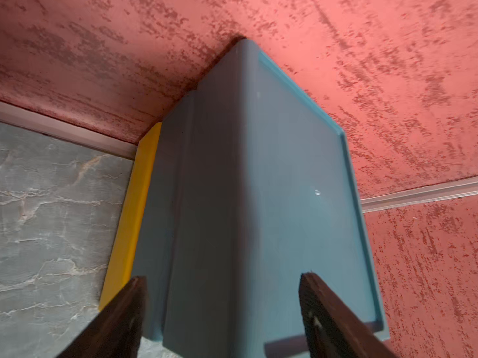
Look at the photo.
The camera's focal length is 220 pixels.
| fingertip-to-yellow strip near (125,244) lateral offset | left: 106 mm |
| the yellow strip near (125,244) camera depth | 236 mm |
